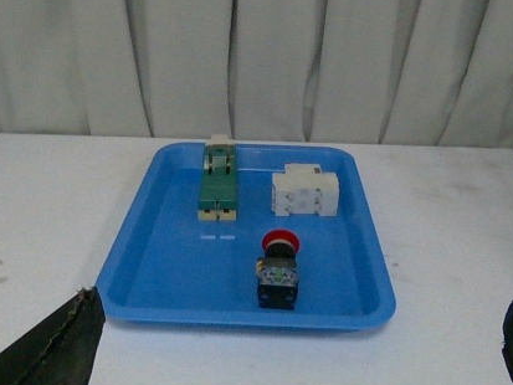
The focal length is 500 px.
Relative to the hand, does the blue tray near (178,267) fall on the left or right?

With the gripper as reference, the blue tray sits to the left.

remaining TCP advance to the blue tray?

The gripper's remaining advance to be level with the blue tray is 32.3 cm.

